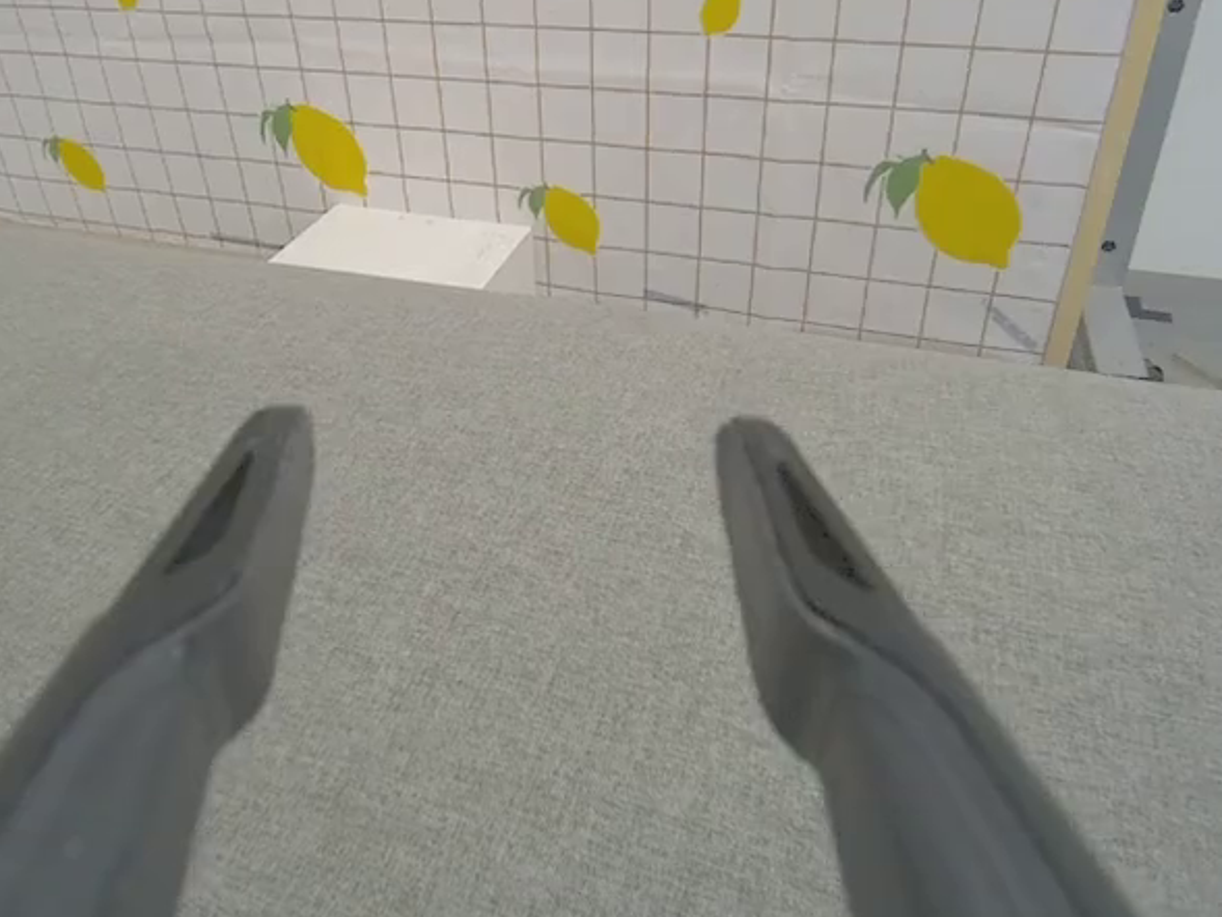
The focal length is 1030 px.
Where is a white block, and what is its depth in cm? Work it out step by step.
Pixel: (386, 243)
Edges: (301, 232), (533, 261)
Size in the image = sqrt((533 - 301)**2 + (261 - 232)**2) = 234 px
Actual size ~ 23.5 cm
Depth = focal length * actual size / size in the image = 1030 * 23.5 / 234 = 103.4 cm
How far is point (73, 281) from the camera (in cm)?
47.8
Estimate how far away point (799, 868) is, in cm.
20.4
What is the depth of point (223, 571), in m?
0.08
